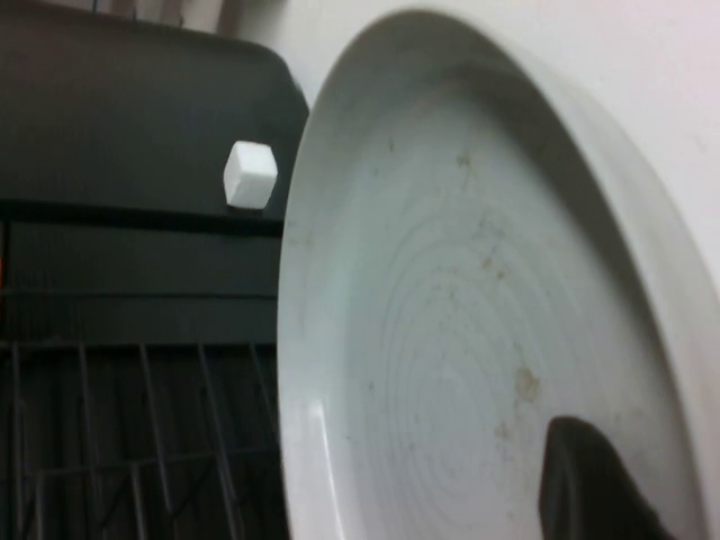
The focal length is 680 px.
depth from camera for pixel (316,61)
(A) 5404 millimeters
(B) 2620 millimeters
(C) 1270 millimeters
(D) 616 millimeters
D

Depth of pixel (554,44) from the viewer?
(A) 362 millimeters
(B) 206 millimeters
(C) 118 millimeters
A

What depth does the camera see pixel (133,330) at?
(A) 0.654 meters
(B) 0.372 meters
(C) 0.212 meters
B

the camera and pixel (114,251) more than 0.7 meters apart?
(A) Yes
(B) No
B

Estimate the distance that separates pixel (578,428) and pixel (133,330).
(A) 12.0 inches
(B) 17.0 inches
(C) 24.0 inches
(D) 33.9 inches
A

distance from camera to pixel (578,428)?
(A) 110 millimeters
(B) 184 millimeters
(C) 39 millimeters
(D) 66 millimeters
A

